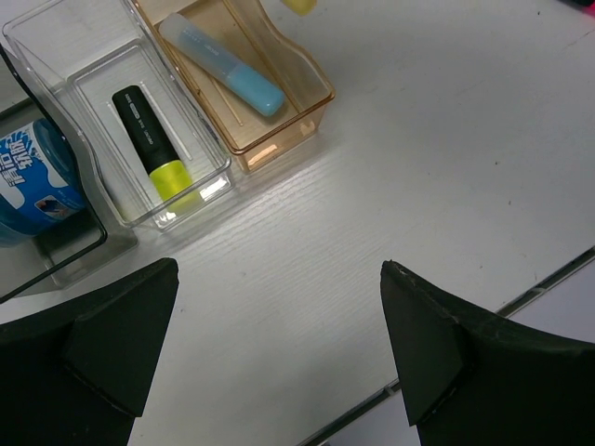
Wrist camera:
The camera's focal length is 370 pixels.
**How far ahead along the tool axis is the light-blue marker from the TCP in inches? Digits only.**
7.4

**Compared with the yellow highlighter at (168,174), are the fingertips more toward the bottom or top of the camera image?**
bottom

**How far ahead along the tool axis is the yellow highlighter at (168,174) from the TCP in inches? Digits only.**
4.9

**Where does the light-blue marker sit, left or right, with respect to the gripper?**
left

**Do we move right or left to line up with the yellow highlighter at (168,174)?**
left

